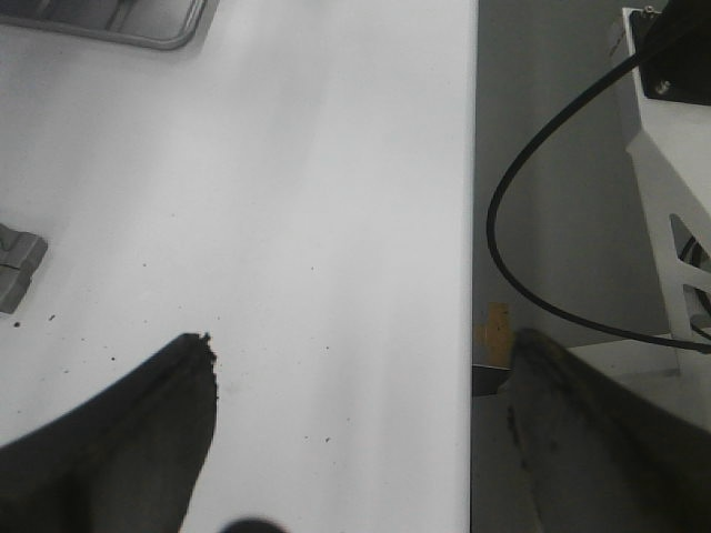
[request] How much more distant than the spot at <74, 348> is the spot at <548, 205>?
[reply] 37.7 in
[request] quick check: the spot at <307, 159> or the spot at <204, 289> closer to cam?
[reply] The spot at <204, 289>
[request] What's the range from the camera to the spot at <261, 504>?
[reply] 9.1 in
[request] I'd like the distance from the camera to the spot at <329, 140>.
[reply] 12.6 in
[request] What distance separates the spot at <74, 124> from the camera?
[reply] 12.2 in
